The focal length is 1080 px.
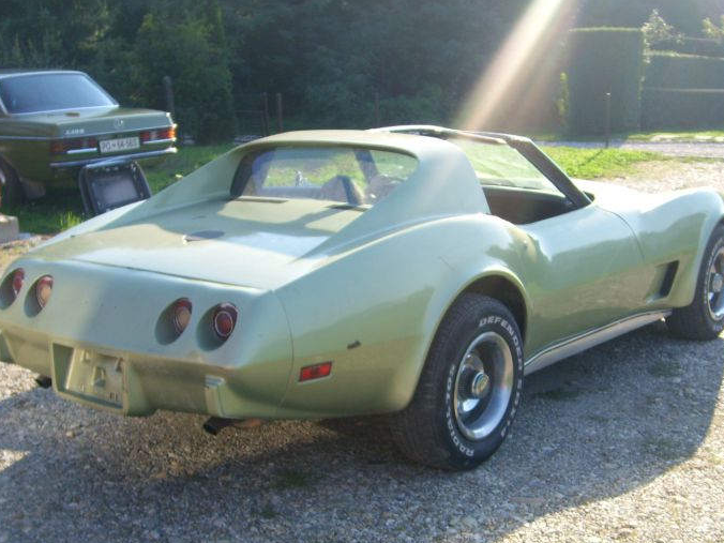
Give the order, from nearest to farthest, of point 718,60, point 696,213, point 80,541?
point 80,541 → point 696,213 → point 718,60

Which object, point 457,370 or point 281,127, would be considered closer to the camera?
point 457,370

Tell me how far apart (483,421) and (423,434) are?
391mm

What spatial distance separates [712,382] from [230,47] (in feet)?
74.5

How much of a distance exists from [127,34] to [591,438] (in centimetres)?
2889

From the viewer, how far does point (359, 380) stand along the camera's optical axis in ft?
12.8

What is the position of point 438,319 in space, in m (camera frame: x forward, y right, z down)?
(4.10, 0.29, 0.18)

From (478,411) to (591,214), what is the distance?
135 centimetres

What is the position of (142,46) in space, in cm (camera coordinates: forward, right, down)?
(2045, -409, -421)

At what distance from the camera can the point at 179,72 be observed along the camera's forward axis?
20378mm

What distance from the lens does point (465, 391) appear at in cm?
438

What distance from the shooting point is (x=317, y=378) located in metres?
3.80

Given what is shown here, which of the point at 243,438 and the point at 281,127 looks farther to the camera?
the point at 281,127

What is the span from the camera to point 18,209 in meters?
11.7

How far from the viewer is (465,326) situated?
4213 mm

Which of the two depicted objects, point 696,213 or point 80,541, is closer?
point 80,541

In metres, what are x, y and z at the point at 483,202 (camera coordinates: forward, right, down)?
(4.69, 0.53, -0.30)

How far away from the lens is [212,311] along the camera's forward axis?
12.3 feet

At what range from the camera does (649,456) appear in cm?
448

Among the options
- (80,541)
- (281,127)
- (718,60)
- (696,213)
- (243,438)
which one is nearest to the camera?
(80,541)

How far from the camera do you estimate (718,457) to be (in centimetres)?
444

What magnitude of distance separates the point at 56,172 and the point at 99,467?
6989mm

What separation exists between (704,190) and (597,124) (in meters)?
15.3
